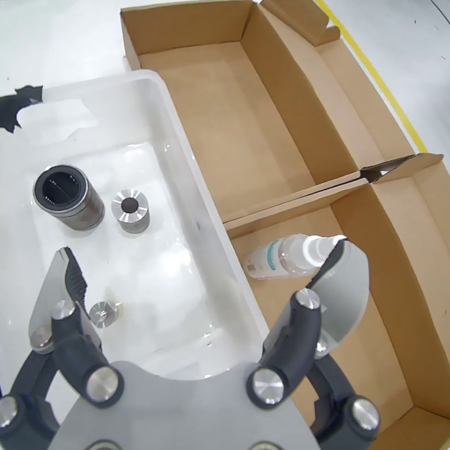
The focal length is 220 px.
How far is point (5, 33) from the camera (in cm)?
32.2
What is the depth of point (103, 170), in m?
0.290
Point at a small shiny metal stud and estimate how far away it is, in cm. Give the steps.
Pixel: (103, 312)
Edge pixels: (102, 328), (105, 301)
Size in the image = sqrt((105 - 102)**2 + (328 - 301)**2) = 27 px
Actual size ~ 2.4 cm
Distance = focal length * actual size / size in the image = 220 * 2.4 / 27 = 19.6 cm
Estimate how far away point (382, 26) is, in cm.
158.2
